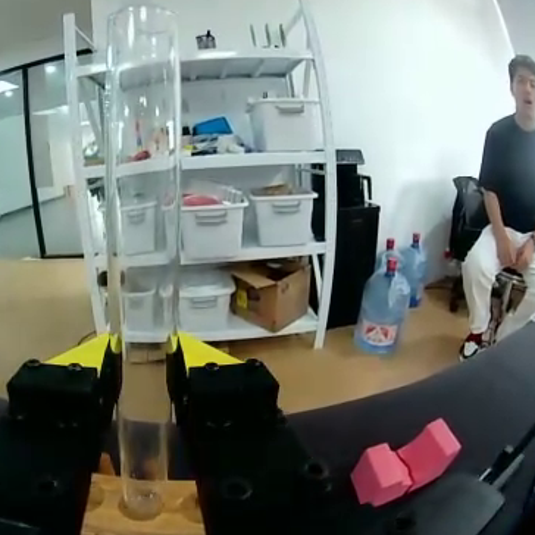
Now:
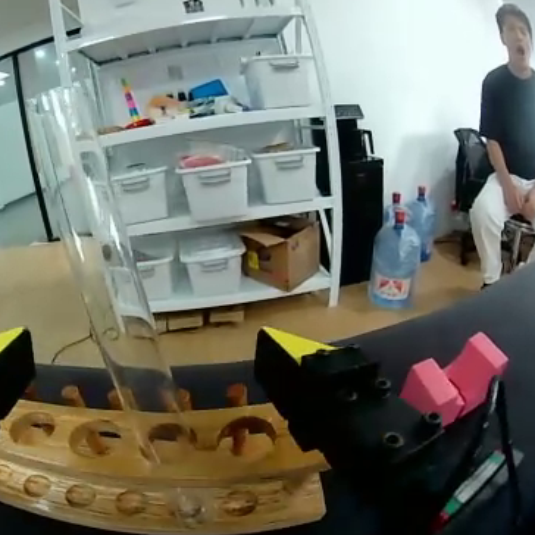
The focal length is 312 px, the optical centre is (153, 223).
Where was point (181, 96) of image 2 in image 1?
[185, 130]
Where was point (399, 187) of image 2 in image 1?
[393, 233]
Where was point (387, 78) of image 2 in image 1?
[390, 124]
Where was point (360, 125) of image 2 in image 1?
[360, 170]
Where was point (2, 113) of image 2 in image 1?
[7, 125]
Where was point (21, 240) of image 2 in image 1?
[14, 253]
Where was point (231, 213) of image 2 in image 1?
[224, 253]
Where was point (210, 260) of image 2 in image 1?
[200, 297]
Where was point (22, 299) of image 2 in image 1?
[10, 314]
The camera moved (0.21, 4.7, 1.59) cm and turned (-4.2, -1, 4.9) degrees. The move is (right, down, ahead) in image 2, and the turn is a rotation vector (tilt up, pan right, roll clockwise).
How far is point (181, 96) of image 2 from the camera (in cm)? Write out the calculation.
Match in image 1: (185, 130)
Lens distortion: too large to triangulate
Depth by eye ≈ 164.3 cm
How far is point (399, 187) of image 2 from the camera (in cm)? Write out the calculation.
Match in image 1: (393, 233)
Lens distortion: too large to triangulate
Depth by eye ≈ 158.6 cm
